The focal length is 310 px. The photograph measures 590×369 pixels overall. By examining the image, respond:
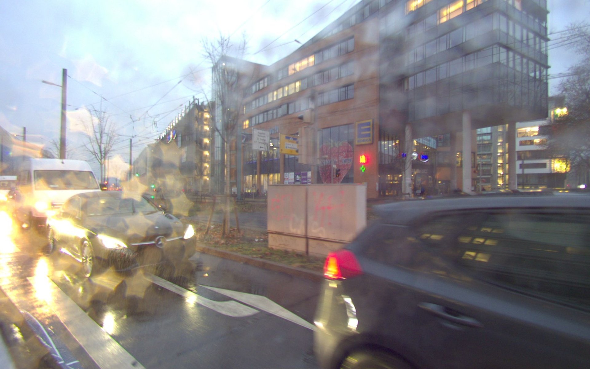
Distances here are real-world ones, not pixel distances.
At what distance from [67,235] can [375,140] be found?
3724 centimetres

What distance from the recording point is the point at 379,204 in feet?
6.60

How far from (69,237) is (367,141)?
37.3m

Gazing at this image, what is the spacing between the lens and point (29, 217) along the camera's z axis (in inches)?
382

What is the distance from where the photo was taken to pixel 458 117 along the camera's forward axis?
35.7 m

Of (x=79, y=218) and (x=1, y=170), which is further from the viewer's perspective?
(x=1, y=170)

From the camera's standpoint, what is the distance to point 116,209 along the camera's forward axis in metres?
6.96

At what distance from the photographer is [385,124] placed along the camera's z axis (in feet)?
137

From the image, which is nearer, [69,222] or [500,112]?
[69,222]

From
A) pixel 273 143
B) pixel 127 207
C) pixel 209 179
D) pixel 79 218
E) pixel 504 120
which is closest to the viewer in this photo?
pixel 79 218

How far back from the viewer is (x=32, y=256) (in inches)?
265

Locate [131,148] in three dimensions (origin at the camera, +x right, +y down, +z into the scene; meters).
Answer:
(-27.14, -5.70, 52.18)

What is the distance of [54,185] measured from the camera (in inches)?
433

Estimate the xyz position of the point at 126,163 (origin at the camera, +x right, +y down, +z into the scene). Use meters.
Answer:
(-27.64, -3.29, 51.66)

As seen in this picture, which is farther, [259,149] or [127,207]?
[259,149]

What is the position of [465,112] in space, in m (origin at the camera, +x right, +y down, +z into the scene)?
(18.65, -7.33, 32.69)

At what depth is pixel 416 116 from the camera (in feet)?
123

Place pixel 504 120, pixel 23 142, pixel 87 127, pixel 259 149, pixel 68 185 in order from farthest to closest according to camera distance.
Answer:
1. pixel 23 142
2. pixel 504 120
3. pixel 259 149
4. pixel 87 127
5. pixel 68 185

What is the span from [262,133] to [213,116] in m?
23.1

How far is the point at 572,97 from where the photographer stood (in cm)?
2458

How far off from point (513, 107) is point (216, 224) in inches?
1279

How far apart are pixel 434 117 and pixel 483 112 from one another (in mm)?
4774

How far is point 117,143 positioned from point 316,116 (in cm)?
1239
